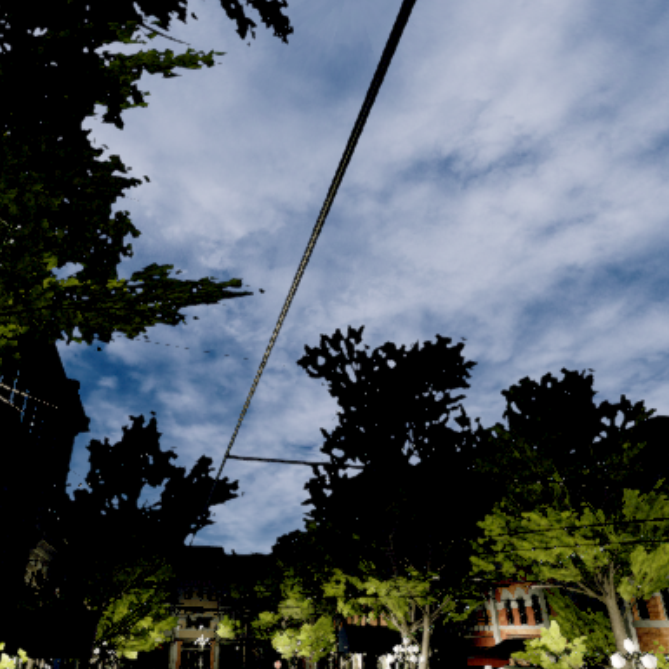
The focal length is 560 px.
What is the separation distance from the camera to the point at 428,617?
21.6 meters

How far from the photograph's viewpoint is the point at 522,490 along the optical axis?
49.3 feet

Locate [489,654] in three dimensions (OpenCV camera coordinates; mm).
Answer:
(6094, 12930, 22250)

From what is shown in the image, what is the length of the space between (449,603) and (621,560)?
373 inches

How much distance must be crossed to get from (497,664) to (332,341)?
14657mm

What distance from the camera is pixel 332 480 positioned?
26.1 m

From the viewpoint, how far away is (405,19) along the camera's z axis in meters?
1.41

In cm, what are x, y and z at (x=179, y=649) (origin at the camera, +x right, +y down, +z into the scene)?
(-1524, 3086, 5106)

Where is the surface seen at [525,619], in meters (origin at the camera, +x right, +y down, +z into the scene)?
(7.76, 11.87, 23.14)

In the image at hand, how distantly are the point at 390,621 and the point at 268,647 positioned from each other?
122 ft

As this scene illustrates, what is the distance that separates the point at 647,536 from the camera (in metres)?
14.2

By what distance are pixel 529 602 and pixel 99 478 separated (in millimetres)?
17820

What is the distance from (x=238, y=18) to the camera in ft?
16.5

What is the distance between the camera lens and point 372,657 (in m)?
35.4

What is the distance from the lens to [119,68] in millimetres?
4676

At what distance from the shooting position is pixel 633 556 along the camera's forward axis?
12795 millimetres
